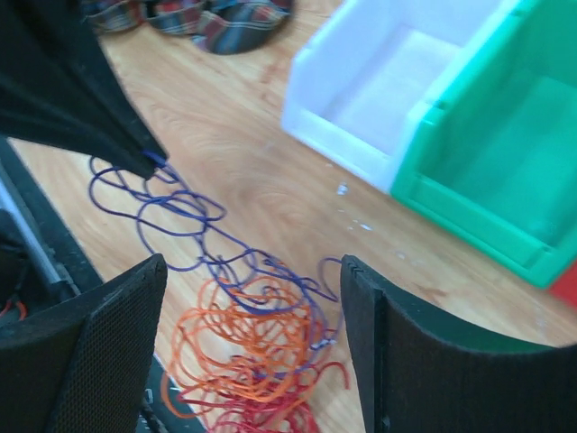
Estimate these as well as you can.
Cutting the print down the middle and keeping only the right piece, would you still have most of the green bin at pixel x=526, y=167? Yes
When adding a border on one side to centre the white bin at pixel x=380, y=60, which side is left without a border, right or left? Left
